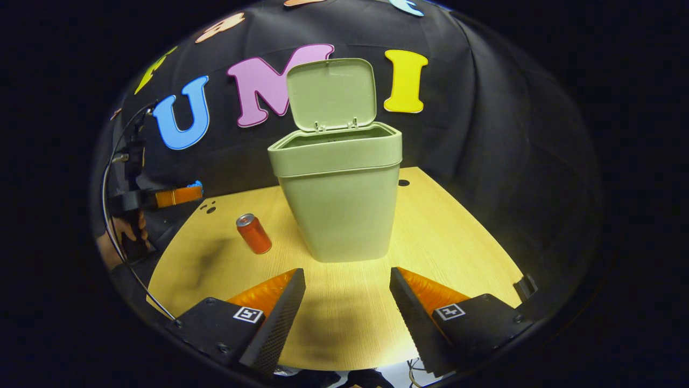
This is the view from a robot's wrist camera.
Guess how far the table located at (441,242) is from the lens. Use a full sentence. The range from the camera to the table located at (441,242) is 14.8 in.
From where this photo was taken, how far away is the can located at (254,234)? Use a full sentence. The camera sees the can located at (254,234) at a depth of 14.7 in.
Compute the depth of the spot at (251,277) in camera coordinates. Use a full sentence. The image puts the spot at (251,277) at a depth of 13.5 in.
